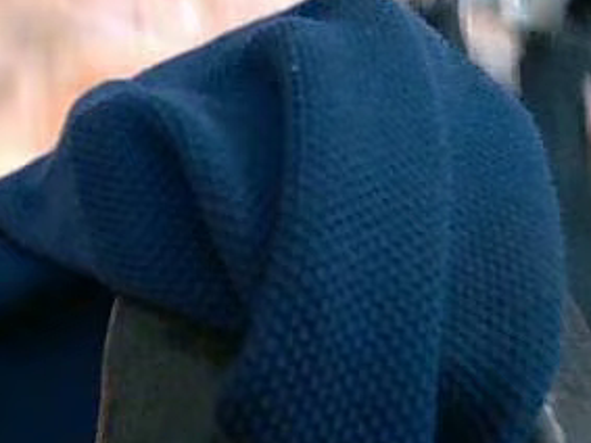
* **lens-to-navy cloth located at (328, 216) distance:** 5.8 cm
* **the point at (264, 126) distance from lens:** 6.5 cm
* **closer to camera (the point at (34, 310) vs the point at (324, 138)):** The point at (324, 138)
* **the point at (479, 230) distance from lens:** 6.5 cm
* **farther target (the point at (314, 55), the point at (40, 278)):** The point at (40, 278)
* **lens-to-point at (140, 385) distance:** 6.1 cm
